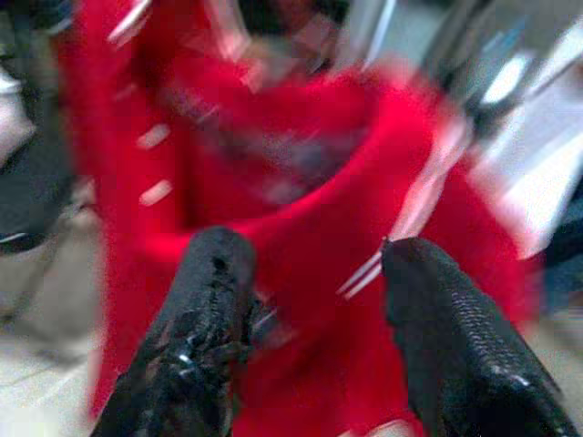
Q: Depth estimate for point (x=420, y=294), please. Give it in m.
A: 0.076 meters
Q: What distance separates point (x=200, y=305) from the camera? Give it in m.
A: 0.064 meters
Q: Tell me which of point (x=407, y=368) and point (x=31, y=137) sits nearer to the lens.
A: point (x=407, y=368)
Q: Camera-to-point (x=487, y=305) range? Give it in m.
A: 0.066 meters
